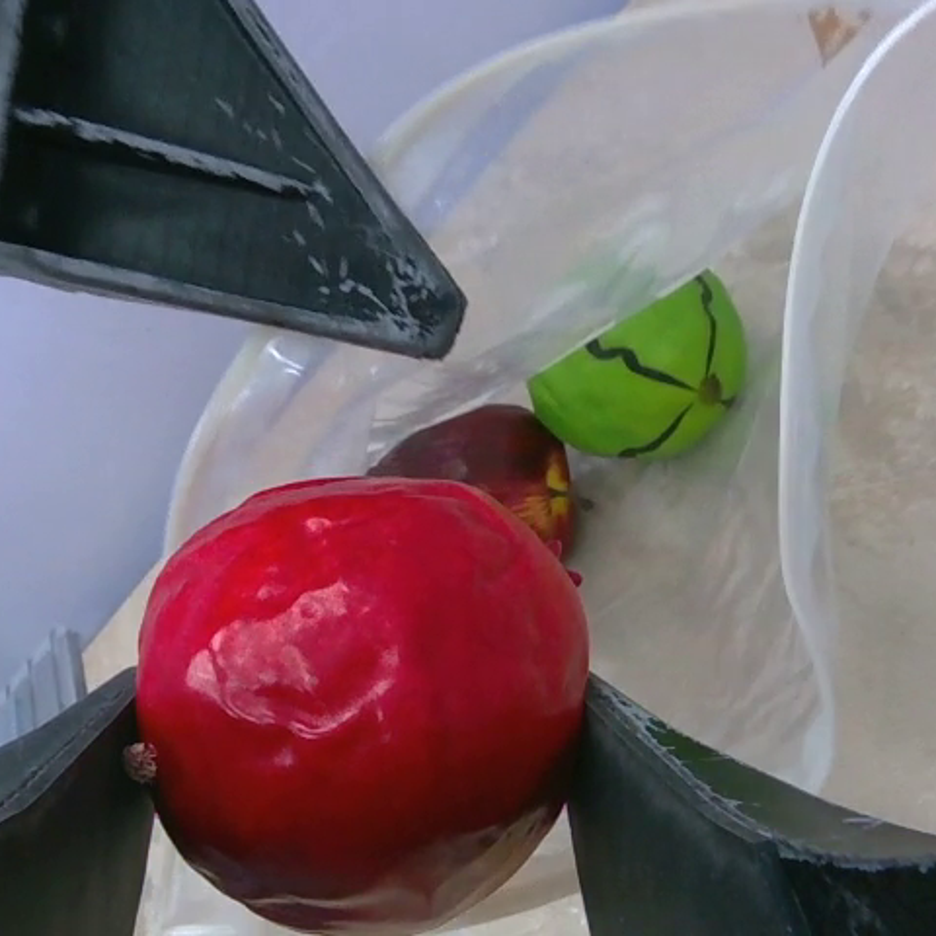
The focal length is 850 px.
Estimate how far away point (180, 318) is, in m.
0.53
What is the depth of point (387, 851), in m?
0.10
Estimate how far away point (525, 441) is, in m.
0.33
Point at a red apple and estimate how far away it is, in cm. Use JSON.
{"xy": [365, 632], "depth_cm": 10.6}
